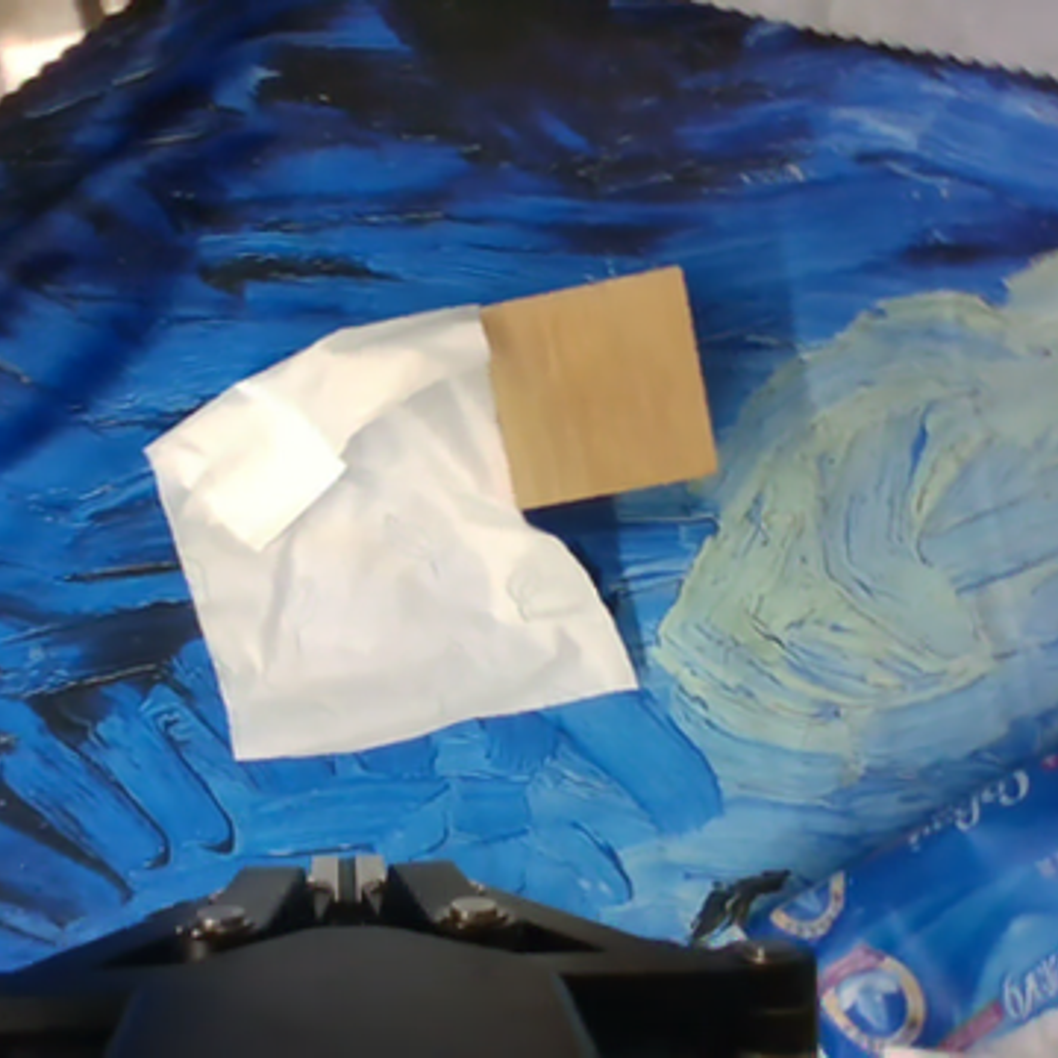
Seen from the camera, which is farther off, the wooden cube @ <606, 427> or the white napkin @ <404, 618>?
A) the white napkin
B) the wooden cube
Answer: A
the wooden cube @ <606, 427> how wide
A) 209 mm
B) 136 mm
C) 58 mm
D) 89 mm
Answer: C
